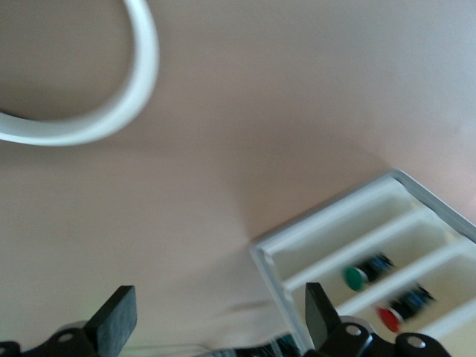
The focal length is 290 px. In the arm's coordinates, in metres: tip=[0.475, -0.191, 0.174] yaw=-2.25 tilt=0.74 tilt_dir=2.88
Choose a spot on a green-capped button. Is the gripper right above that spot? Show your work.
Green-capped button: pixel (357, 277)
Where the gripper would land: (164, 129)
Error right in the image ≈ 0.224 m
Error up in the image ≈ -0.252 m
Image right, in the arm's axes = (cos(yaw), sin(yaw)) = (cos(-2.25), sin(-2.25)) = (-0.628, -0.778)
Image up, in the arm's axes = (-sin(yaw), cos(yaw)) = (0.778, -0.628)
Move = error right × image right + error up × image up = 0.224 × (-0.628, -0.778) + (-0.252) × (0.778, -0.628) = (-0.337, -0.016) m
New position = tip + move = (0.475, -0.191) + (-0.337, -0.016) = (0.138, -0.207) m
Length of the move = √((-0.337)² + (-0.016)²) = 0.337 m
Lined up (within 0.02 m)? 0.337 ≥ 0.02, so no
